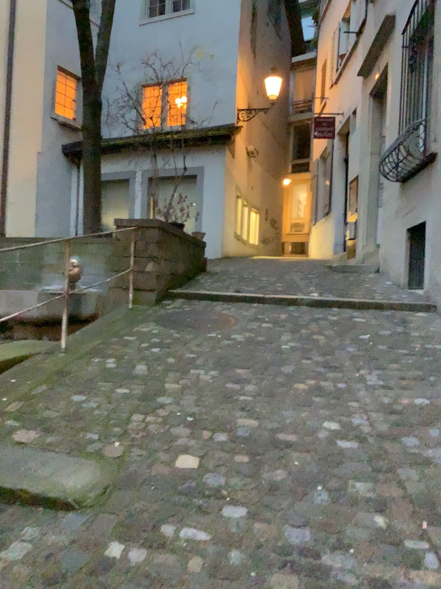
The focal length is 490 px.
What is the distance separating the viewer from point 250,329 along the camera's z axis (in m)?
4.17

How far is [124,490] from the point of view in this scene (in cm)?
195

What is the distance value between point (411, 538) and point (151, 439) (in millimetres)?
1175

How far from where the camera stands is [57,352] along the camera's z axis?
3.44m

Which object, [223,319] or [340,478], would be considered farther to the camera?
[223,319]

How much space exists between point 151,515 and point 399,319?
3309 mm

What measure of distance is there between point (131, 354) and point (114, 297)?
158 centimetres

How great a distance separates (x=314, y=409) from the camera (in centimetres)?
273

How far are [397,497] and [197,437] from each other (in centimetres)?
92

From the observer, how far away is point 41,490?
6.33 feet

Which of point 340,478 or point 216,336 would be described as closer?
point 340,478

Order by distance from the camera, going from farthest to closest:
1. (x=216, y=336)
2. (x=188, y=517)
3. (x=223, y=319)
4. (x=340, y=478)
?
(x=223, y=319)
(x=216, y=336)
(x=340, y=478)
(x=188, y=517)

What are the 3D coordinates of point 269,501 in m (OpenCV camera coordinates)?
(0.19, 0.84, 1.92)

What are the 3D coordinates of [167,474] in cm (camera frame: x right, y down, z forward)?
(-22, 79, 207)

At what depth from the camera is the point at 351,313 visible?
4707 mm

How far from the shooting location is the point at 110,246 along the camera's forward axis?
493cm

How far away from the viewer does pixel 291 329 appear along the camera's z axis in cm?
422

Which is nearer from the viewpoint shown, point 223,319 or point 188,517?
point 188,517

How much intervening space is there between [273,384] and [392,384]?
2.49 feet

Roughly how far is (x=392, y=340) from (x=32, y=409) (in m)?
2.76

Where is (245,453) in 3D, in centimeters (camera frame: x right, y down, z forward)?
(12, 76, 225)

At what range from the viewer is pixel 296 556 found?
165 cm

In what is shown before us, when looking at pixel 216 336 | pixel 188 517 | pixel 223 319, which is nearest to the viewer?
pixel 188 517
